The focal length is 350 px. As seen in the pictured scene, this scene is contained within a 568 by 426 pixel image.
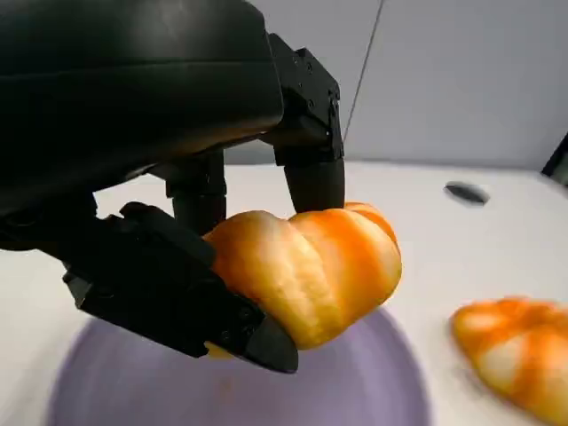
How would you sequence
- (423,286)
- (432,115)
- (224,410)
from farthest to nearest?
(432,115) > (423,286) > (224,410)

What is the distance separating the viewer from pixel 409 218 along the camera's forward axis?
372 mm

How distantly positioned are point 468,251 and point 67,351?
0.336m

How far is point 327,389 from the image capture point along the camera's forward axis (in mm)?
204

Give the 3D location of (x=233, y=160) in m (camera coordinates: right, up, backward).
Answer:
(-0.068, 0.067, -0.434)

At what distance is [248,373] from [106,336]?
9.0cm

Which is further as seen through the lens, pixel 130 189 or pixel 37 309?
pixel 130 189

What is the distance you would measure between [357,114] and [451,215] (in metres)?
0.160

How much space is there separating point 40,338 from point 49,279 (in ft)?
0.169

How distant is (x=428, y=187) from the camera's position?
1.417 ft

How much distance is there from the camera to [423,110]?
425 mm

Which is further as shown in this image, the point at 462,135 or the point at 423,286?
the point at 462,135

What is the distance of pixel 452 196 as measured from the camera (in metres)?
0.423

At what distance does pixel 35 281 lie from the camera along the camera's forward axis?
246 mm

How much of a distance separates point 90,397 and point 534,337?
25.9cm

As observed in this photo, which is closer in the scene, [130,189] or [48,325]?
[48,325]

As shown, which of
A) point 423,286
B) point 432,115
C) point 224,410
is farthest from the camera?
point 432,115

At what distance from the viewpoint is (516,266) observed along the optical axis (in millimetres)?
329

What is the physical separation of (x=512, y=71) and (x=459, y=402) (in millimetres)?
375

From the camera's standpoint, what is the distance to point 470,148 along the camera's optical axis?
0.470m

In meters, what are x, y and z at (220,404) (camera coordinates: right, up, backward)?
(-0.037, -0.104, -0.189)

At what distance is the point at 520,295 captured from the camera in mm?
297

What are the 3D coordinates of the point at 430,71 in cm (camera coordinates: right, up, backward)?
(16.1, 16.3, -39.5)
